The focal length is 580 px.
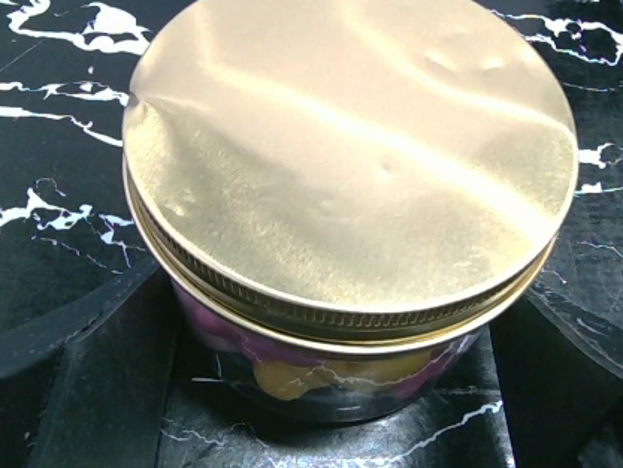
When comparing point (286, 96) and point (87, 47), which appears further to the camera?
point (87, 47)

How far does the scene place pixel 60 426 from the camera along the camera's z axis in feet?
0.285

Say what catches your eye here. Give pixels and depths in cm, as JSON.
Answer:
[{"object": "round gold metal lid", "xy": [347, 148], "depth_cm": 9.6}]

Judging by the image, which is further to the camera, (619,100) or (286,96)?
(619,100)

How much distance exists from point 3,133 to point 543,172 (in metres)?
0.154

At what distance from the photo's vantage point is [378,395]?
12.4 cm

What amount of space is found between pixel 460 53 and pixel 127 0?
5.69 inches

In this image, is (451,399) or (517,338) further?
(451,399)

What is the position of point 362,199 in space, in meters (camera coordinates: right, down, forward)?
(0.008, -0.006, 0.092)

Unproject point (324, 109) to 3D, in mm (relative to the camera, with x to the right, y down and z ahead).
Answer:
(2, -21, 99)

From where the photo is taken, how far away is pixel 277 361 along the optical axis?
109 millimetres

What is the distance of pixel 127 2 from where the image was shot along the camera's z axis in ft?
0.675

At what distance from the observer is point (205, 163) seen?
0.094 m

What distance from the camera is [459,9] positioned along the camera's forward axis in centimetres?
11.4

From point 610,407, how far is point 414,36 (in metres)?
0.073

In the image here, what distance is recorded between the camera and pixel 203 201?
9.1 centimetres

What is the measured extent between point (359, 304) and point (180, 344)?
78 millimetres

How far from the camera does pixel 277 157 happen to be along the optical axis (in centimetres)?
9.5
